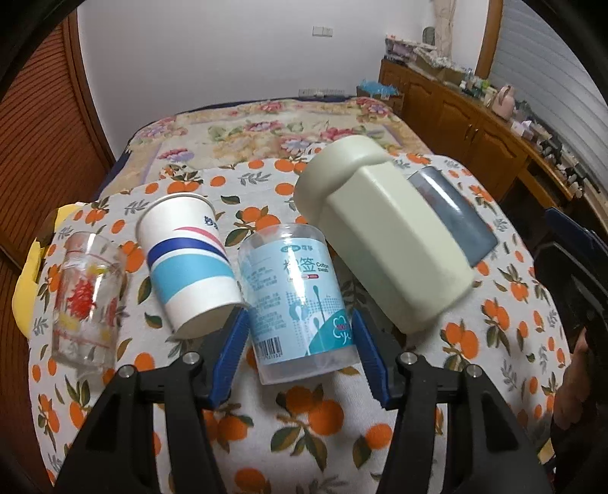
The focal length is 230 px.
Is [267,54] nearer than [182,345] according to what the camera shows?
No

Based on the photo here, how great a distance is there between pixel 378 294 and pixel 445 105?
5.457 ft

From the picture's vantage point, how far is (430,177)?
18.2 centimetres

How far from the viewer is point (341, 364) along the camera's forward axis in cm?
9.9

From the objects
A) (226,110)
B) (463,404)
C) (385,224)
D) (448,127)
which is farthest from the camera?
(448,127)

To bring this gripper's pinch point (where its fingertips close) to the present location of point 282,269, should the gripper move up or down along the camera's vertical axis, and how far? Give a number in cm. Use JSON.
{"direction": "up", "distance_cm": 2.6}

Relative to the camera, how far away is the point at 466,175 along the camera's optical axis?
0.312m

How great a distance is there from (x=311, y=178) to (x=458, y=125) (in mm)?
1551

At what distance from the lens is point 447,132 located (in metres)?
1.189

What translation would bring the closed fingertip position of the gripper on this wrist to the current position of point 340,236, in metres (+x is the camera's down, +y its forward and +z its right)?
(-0.046, 0.028, 0.026)

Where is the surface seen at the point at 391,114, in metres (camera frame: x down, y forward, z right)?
(-0.734, 1.017, 0.473)

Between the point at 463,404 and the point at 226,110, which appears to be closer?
the point at 463,404

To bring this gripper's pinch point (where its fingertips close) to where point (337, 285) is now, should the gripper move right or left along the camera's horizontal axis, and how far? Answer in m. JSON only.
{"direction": "right", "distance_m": 0.019}

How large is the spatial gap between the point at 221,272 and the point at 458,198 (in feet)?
0.667

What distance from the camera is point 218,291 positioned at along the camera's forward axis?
127 mm

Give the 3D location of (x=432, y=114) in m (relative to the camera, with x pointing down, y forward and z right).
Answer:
(-0.976, 1.250, 0.920)

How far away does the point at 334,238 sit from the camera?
0.165 meters

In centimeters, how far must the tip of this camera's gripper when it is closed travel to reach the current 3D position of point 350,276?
7.6

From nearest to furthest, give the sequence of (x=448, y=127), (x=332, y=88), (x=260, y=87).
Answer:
1. (x=448, y=127)
2. (x=260, y=87)
3. (x=332, y=88)

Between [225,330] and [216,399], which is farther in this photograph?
[225,330]

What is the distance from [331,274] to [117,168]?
3.338ft

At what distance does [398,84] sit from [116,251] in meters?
2.145

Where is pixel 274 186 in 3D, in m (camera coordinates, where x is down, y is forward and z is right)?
(-0.073, 0.252, -0.031)

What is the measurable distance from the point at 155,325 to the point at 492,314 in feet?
1.033

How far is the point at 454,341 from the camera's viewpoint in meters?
0.161

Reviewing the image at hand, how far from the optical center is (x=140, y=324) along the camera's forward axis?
0.154 meters

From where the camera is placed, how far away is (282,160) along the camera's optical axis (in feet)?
0.924
